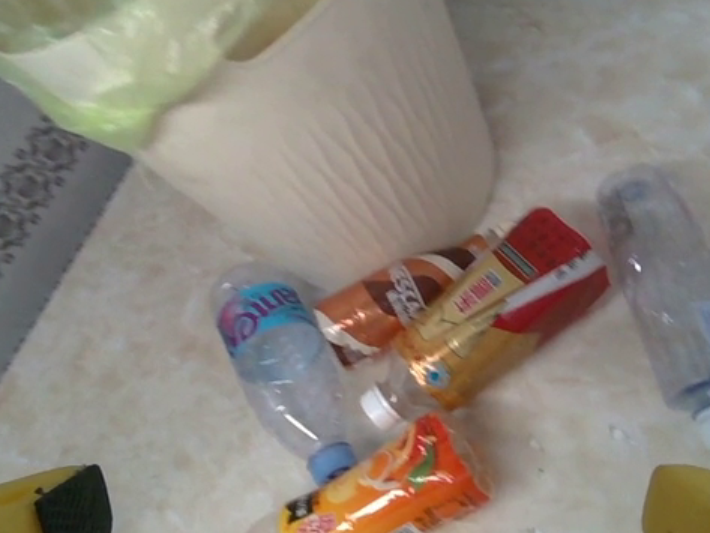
> Say which is nearer to the lens: the spot at pixel <152, 463> or the spot at pixel <272, 505>.
That would be the spot at pixel <272, 505>.
> Quick one: depth of the spot at pixel <523, 53>? (in metres) No need to be exact.
0.56 meters, roughly.
> Where along the depth axis is the spot at pixel <93, 338>, counting from the camera? (in metres) No need to be exact.
It's roughly 0.65 meters from the lens.
